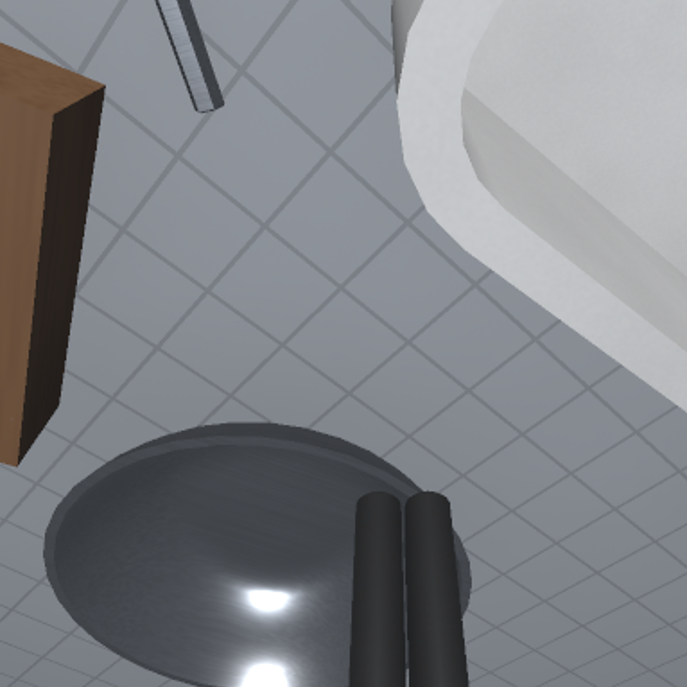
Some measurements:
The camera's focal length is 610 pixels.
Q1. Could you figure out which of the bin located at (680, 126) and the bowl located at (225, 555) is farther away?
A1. The bowl

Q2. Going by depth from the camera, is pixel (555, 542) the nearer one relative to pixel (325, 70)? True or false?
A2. False

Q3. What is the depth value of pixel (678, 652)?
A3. About 0.263 meters

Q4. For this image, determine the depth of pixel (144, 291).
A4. About 0.175 meters

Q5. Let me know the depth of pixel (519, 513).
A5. About 0.218 meters

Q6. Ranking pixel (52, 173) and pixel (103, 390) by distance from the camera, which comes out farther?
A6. Pixel (103, 390)

